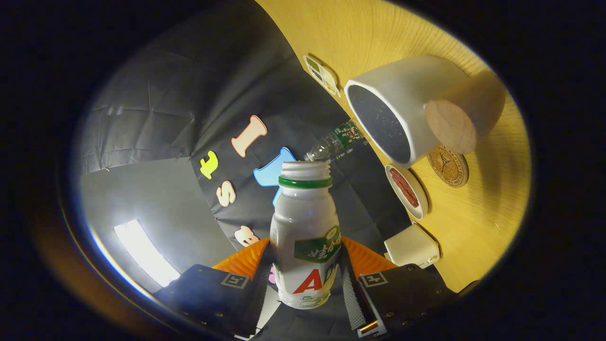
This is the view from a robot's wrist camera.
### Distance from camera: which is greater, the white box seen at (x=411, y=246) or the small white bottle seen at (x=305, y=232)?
white box

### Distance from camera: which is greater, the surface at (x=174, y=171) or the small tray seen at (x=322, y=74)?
surface at (x=174, y=171)

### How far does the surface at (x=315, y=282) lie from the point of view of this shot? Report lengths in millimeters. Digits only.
99

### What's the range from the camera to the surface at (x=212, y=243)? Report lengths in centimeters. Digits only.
126.9

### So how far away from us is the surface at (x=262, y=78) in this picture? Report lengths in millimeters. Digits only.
701

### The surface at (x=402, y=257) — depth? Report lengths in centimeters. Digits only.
35.6

